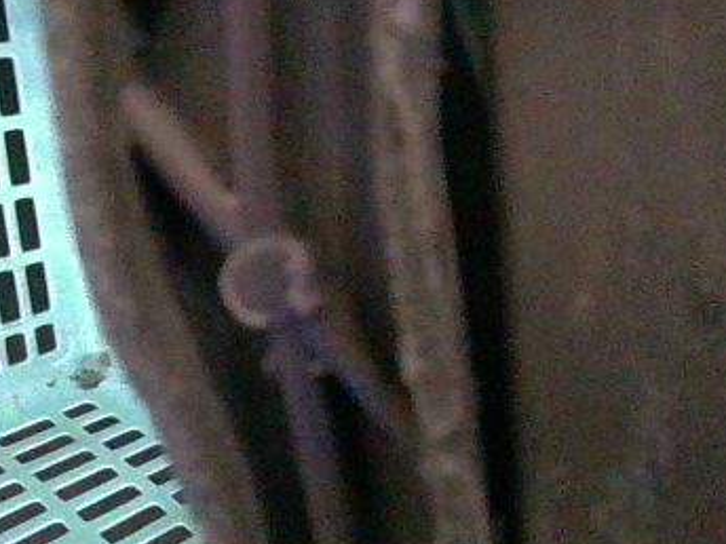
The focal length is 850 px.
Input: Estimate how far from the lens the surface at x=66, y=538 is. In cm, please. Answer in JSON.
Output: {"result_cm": 26.1}
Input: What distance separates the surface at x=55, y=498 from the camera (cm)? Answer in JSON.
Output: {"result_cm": 27.9}
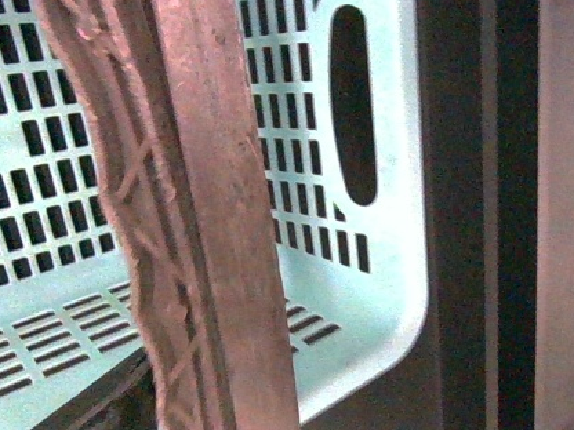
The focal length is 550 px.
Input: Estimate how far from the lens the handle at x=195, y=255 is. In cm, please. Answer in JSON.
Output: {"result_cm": 9.2}
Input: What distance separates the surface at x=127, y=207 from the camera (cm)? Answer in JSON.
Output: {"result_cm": 9.0}
